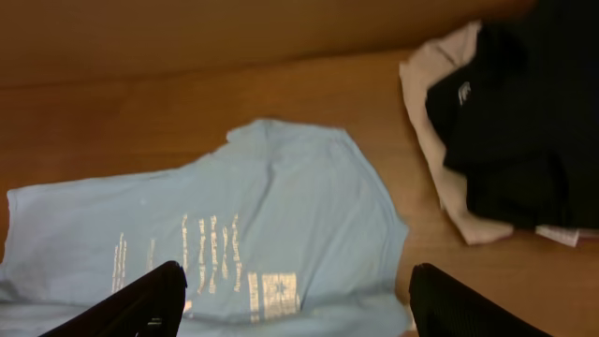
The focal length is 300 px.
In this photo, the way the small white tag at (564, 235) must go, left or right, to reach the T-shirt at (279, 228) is left.
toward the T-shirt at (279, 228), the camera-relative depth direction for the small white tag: farther
